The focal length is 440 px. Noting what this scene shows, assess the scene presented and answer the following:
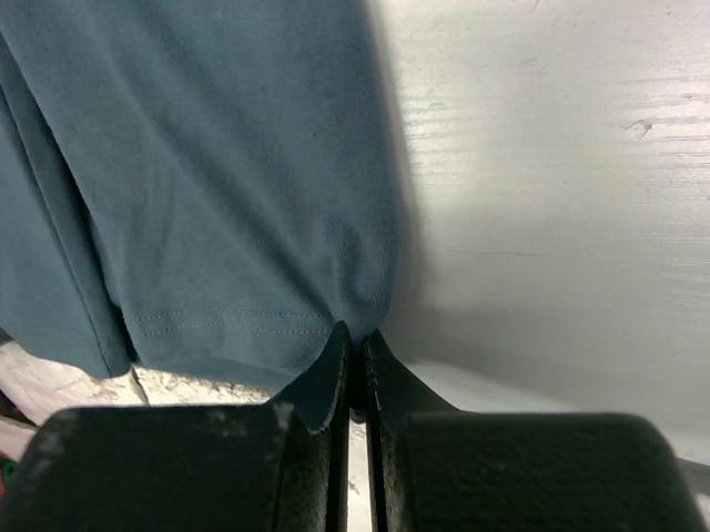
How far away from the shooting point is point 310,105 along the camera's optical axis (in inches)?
4.33

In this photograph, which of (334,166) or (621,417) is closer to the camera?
(621,417)

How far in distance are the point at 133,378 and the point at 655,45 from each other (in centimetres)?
24.6

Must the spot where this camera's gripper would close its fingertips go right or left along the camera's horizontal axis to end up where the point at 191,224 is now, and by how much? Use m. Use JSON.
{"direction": "left", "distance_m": 0.057}

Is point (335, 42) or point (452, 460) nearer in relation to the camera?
point (452, 460)

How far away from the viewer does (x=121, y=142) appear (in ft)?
0.471

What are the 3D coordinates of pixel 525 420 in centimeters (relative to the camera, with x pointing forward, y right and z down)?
(3.4, 1.3, 1.1)

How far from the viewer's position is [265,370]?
0.559ft

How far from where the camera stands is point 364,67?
0.340ft

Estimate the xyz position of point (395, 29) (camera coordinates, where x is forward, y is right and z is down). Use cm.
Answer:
(10.0, 0.7, -5.6)

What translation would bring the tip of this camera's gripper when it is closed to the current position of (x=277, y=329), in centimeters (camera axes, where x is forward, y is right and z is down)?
(0.4, -2.9, 0.2)

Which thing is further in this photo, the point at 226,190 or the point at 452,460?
the point at 226,190

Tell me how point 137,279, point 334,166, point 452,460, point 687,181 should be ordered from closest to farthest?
1. point 452,460
2. point 687,181
3. point 334,166
4. point 137,279

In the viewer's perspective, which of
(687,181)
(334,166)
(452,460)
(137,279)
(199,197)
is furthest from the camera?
(137,279)

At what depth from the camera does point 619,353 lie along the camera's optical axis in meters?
0.118

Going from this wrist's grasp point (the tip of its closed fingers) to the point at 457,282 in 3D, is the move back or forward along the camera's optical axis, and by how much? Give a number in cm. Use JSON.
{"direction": "back", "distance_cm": 2.3}

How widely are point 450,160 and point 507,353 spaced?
0.061m

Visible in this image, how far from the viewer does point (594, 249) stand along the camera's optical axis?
0.350ft

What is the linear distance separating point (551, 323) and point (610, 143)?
5.0cm

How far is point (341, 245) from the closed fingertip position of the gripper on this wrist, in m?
0.036

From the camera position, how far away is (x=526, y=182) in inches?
4.14

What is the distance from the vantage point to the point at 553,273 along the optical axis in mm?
114

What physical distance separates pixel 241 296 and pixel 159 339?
0.169 ft

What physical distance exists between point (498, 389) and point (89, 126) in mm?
161

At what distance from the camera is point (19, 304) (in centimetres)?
20.6

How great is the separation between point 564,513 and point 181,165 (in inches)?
5.36

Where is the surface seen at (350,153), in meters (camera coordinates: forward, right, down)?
(0.114, -0.004, -0.031)
